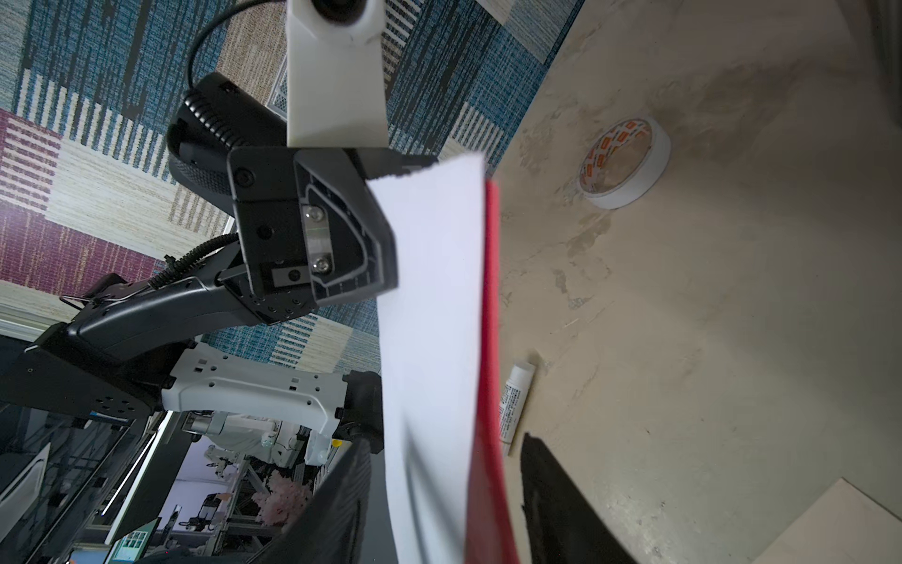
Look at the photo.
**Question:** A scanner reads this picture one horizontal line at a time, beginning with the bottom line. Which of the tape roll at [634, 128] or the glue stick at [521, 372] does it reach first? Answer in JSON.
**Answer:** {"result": "the glue stick"}

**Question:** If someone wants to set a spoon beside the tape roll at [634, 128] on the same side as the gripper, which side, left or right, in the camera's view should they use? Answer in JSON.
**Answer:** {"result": "left"}

